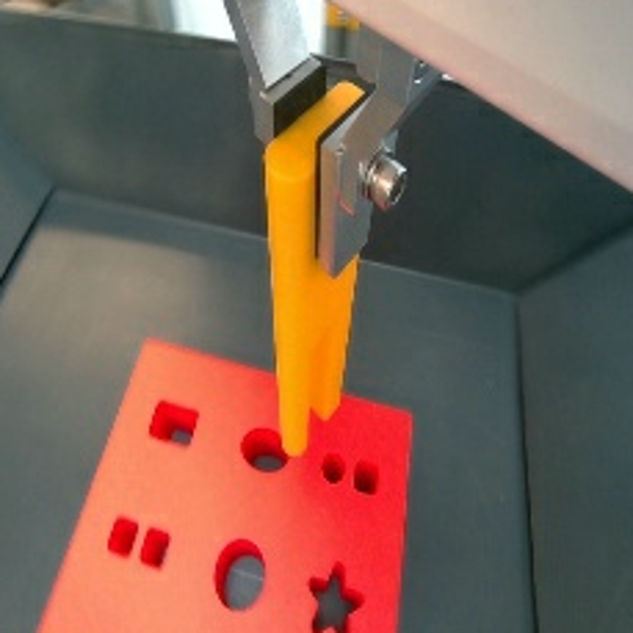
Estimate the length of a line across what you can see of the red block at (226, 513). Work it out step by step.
Real span ≈ 23.0 cm
Opposite edges: (87, 504), (401, 526)
Span in the image = √((401 - 87)² + (526 - 504)²) = 315 px
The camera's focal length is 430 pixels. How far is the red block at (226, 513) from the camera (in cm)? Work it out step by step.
Distance = focal length × real span / span in the image = 430 × 23.0 / 315 = 31.4 cm
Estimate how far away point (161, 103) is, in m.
0.410
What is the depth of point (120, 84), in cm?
40.1
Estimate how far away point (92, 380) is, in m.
0.411
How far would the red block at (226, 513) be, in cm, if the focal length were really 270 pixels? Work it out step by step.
Distance = focal length × real span / span in the image = 270 × 23.0 / 315 = 19.7 cm
